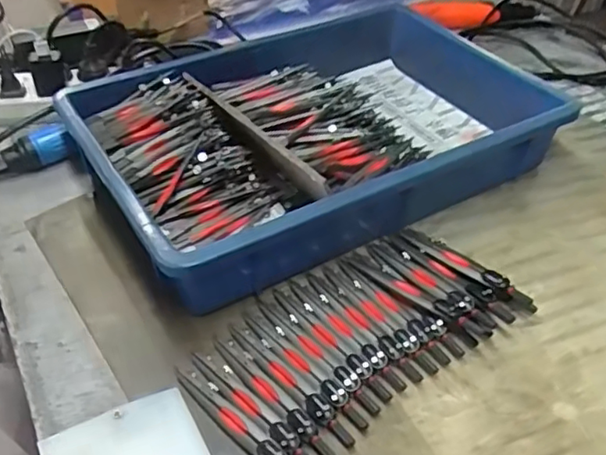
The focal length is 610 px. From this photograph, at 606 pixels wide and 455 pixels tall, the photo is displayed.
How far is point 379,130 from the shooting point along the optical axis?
0.57m

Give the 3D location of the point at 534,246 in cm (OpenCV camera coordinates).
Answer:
(20.6, 1.7, 53.9)

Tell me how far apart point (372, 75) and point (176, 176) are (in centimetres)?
30.9

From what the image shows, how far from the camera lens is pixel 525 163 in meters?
0.59

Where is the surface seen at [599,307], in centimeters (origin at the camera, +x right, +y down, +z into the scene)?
(24.1, 6.5, 49.2)

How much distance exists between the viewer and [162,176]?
0.56 m

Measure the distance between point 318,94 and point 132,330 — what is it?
284 mm

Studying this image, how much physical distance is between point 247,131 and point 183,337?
0.640ft

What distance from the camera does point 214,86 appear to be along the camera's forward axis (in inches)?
24.34

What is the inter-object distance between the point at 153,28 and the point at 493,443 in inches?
25.82

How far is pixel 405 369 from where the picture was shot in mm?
432

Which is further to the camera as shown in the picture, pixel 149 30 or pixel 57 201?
pixel 149 30

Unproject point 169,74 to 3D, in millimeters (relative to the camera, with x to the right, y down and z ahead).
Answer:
(-133, -151, 606)

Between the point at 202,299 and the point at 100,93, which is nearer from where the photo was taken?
the point at 202,299

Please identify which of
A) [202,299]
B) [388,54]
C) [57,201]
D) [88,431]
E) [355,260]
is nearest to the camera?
[88,431]

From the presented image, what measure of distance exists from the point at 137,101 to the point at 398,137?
25.3cm

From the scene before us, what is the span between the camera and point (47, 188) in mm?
592

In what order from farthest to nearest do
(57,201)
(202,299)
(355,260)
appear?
1. (57,201)
2. (355,260)
3. (202,299)

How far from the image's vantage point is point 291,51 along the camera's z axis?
678 mm

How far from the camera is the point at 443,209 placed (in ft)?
1.87

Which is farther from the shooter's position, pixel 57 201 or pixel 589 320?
pixel 57 201

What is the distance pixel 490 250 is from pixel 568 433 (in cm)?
17.5

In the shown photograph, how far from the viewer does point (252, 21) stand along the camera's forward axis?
2.987ft
